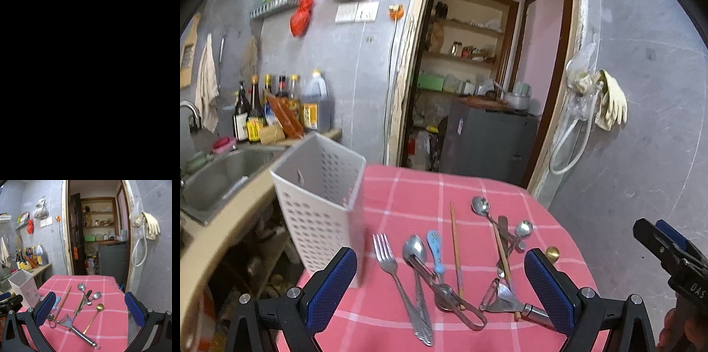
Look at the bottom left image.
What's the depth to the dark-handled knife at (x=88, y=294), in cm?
About 38.4cm
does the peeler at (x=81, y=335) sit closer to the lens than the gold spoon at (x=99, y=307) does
Yep
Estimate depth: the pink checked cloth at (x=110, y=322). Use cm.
About 21.3cm
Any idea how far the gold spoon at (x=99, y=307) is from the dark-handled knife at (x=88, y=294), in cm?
About 12.5cm
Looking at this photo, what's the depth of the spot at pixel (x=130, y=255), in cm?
About 79.8cm
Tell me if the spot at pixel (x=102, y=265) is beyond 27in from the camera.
Yep
